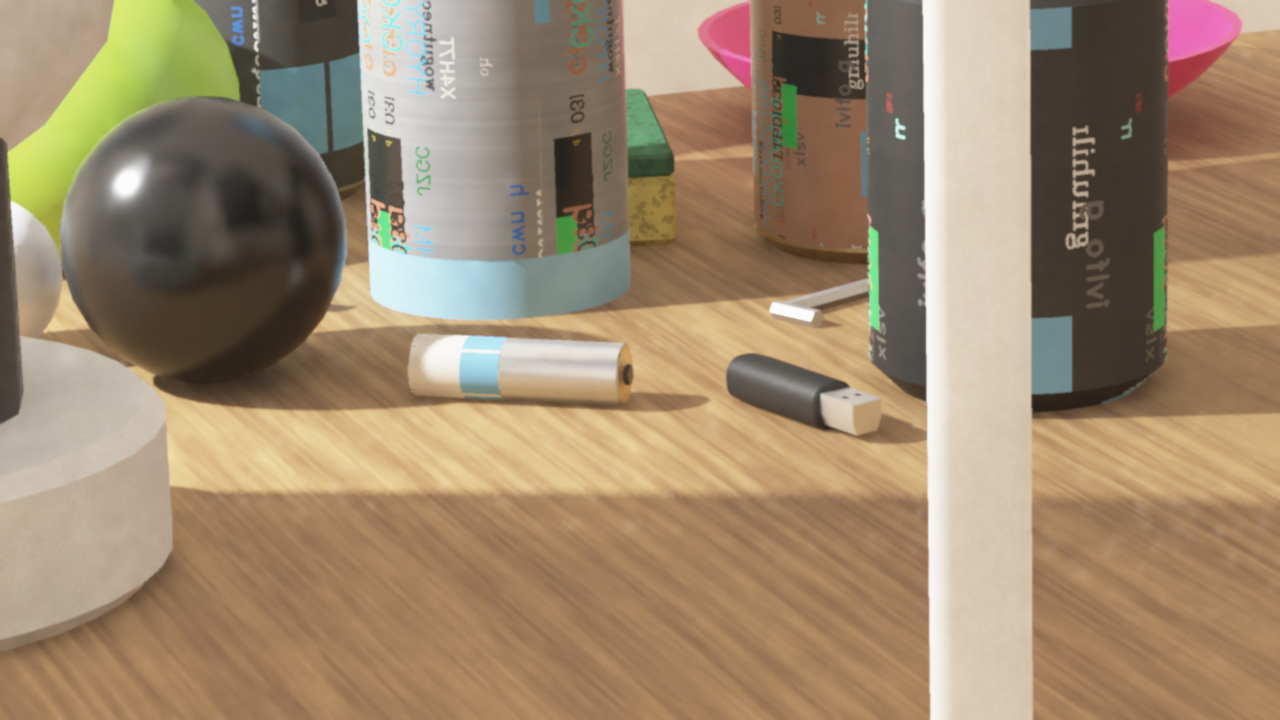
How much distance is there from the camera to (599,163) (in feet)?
3.59

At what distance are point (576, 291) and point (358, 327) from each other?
0.06 metres

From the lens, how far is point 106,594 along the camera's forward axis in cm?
87.2

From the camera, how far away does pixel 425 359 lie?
1.02 m

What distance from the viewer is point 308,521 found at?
0.94m

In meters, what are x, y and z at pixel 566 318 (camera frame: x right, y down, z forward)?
(-0.018, -0.010, 1.091)

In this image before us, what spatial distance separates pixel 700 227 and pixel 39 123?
29.3 centimetres

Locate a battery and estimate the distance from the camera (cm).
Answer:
[520, 369], 101.2 cm

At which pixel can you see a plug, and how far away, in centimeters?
[802, 394], 98.9 centimeters

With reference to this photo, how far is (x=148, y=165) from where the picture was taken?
101.0cm

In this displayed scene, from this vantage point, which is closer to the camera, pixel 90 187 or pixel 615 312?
pixel 90 187

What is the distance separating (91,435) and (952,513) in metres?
0.34

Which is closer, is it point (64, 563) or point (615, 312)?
point (64, 563)

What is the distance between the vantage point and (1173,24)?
51.96 inches

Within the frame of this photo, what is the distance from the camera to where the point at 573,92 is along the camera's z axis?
3.554ft

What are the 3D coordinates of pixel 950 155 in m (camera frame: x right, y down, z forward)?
(0.039, -0.025, 0.554)

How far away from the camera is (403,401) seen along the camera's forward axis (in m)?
1.02

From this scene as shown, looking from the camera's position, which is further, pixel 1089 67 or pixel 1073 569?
pixel 1089 67

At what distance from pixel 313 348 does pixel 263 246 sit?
0.215 feet
